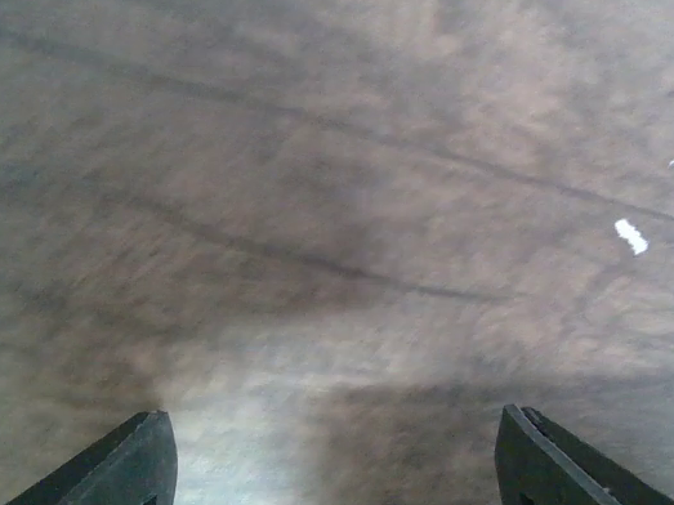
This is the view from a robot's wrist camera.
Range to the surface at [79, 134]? It's about 9 cm away.
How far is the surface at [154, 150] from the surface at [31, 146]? Approximately 2 cm.
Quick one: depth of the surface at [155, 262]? Somewhere near 10 cm.
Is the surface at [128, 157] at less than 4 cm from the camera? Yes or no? No
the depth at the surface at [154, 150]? Its depth is about 9 cm.
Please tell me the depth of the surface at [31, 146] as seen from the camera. Roughly 9 cm from the viewpoint.
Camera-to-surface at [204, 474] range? I'd estimate 10 cm.
